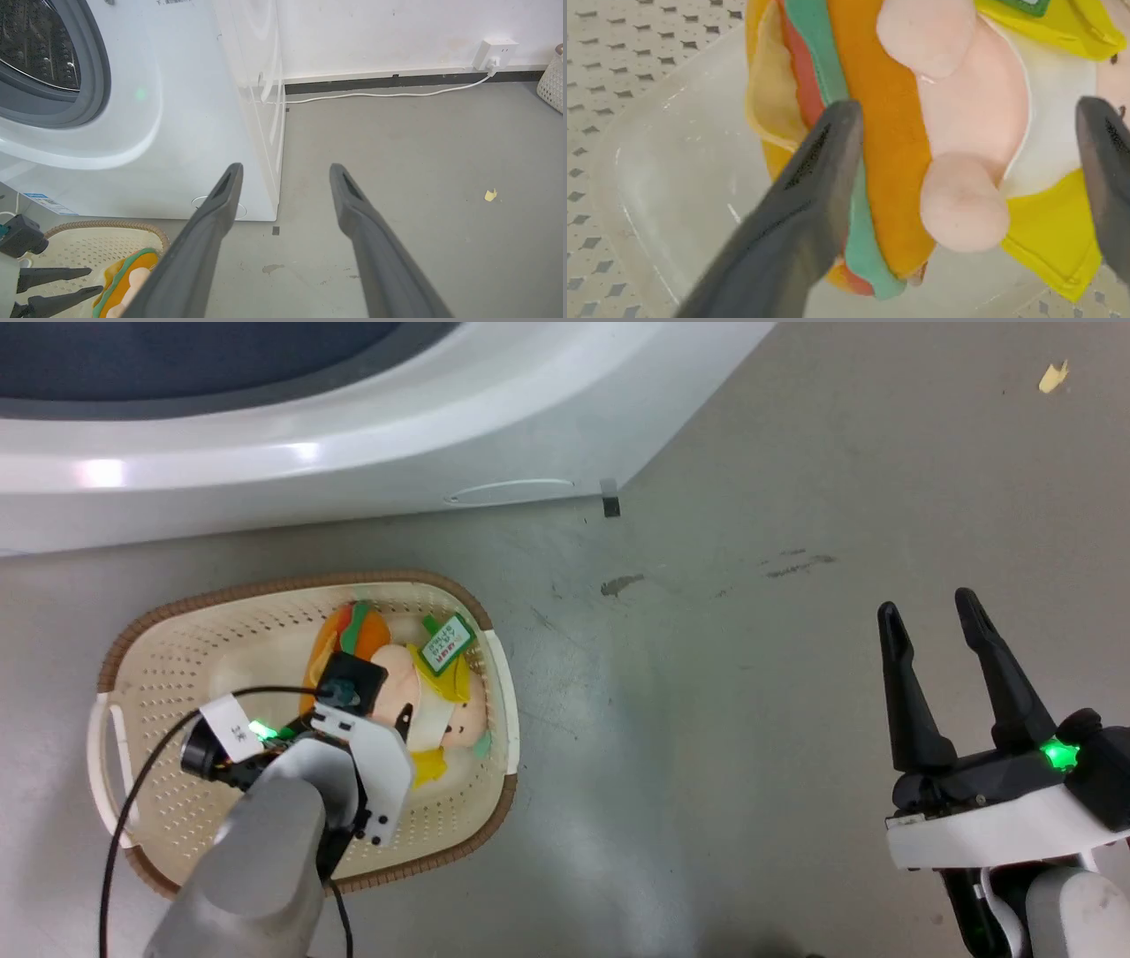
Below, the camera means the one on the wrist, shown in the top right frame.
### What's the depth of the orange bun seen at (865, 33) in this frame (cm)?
18.3 cm

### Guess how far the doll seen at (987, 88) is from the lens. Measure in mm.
184 mm

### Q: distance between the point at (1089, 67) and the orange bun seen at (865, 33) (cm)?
8.2 cm

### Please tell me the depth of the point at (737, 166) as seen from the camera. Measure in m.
0.292 m

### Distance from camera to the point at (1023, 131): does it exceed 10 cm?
yes

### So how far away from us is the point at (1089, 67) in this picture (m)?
0.181 m

